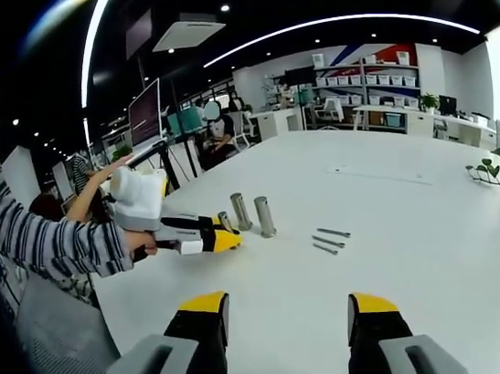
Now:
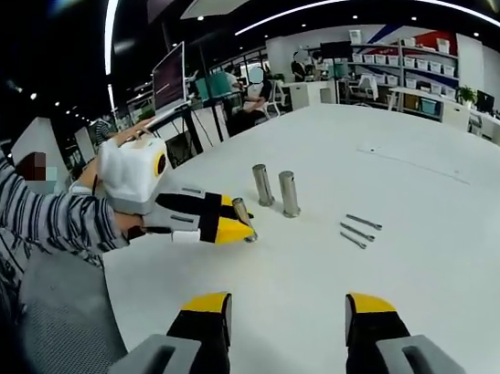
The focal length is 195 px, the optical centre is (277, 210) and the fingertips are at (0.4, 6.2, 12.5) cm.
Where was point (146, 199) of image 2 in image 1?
[157, 216]
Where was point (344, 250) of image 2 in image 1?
[318, 258]
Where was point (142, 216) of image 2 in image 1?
[152, 232]
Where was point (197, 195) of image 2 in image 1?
[192, 218]
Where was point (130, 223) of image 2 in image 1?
[138, 242]
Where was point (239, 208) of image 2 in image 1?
[227, 224]
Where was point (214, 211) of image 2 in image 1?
[209, 227]
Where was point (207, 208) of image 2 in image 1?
[204, 225]
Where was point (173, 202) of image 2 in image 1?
[175, 223]
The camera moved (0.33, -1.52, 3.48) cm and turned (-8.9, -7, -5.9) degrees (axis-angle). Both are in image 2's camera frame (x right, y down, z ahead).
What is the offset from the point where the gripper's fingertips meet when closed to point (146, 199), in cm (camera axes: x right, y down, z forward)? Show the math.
Same point in image 1: (157, 216)
Lens distortion: too large to triangulate
Estimated depth ≈ 15.9 cm
Right of the camera ≈ -12.8 cm
Down from the camera ≈ -1.1 cm
Offset = (right, down, depth) - fingertips = (-12.8, -1.1, 15.9) - (0.4, 6.2, 12.5) = (-13.2, -7.3, 3.4) cm
If I closed now, would that point be between the fingertips? no
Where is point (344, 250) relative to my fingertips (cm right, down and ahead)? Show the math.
Same point in image 1: (318, 258)
Lens distortion: small
With the camera's turn undone = (318, 258) rotated by (8.9, 7, 5.9) degrees = (338, 233)
Parallax in y = 233 - 250 = -17 px
Pixels from centre = 233 - 210 = 23 px
Depth = (focal length × move down - pixels from centre × move ahead) / parallax = (195 × (-1.52) - 23 × 3.48) / (-17) = (-296.4 - 80.04) / (-17) = -376.44 / (-17) = 22.1 cm
Right of the camera ≈ 8.0 cm
Down from the camera ≈ 4.8 cm
Offset = (right, down, depth) - fingertips = (8.0, 4.8, 22.1) - (0.4, 6.2, 12.5) = (7.6, -1.4, 9.6) cm
If I closed now, would that point be between the fingertips? no
